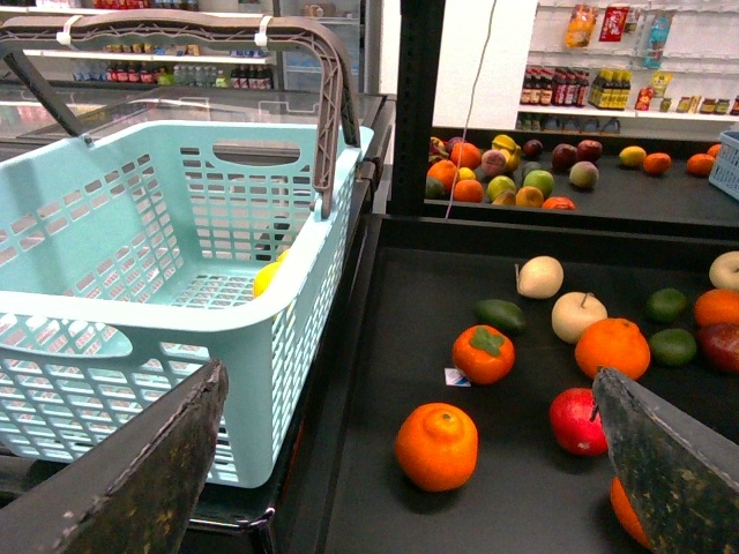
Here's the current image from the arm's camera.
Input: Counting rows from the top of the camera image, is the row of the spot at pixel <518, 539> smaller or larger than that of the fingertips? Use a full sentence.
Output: The row number is larger for the spot at pixel <518, 539>.
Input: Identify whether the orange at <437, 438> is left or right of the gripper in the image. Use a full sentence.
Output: The side of the gripper that the orange at <437, 438> is on is the right.
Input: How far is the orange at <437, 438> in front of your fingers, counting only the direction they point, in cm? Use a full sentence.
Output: For the fingertips to be even with the orange at <437, 438>, the arm must advance 25.9cm.
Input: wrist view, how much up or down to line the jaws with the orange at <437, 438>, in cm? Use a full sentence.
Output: In the gripper frame, the vertical correction needed to align with the orange at <437, 438> is 31.5cm down.
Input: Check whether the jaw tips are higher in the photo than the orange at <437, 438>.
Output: Yes.
